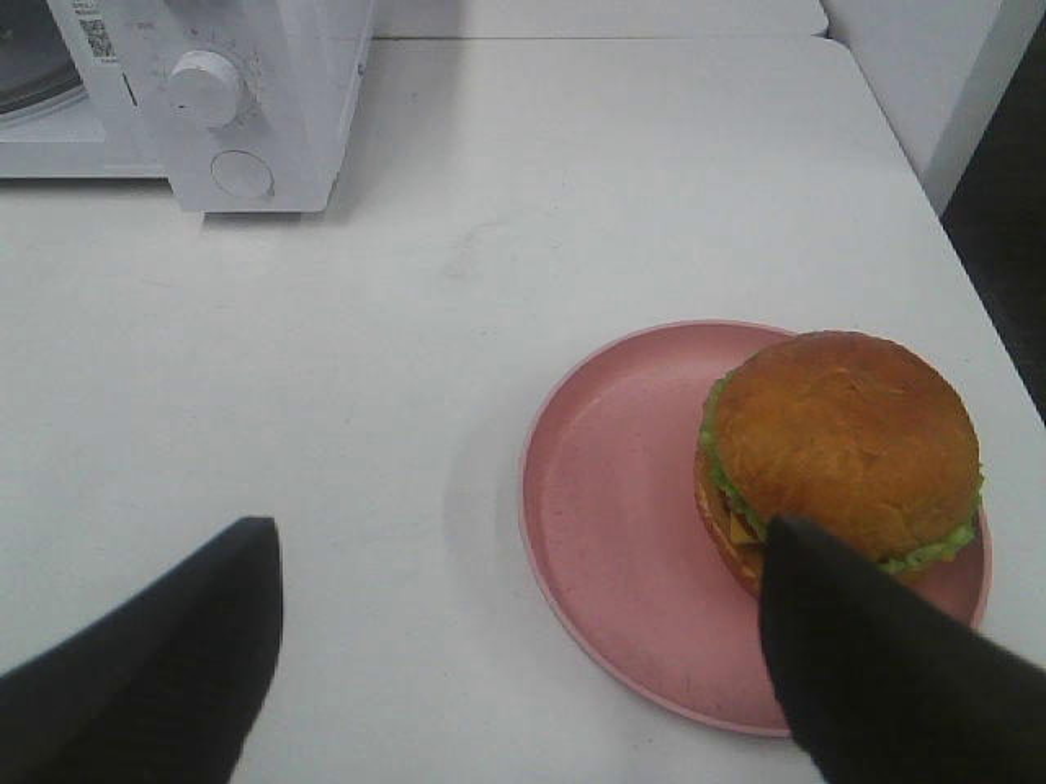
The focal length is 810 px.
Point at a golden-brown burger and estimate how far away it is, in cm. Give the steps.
Position in the image: (840, 448)
Opposite edges: (694, 466), (978, 455)
Span in the image = √((978 − 694)² + (466 − 455)²) = 284 px
Actual span ≈ 10.9 cm
Depth = focal length × actual span ÷ span in the image = 810 × 10.9 ÷ 284 = 31.1 cm
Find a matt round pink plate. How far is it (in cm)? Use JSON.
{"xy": [613, 525], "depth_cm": 38.0}
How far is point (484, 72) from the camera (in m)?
0.65
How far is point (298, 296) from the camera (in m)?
0.49
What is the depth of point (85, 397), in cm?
44.4
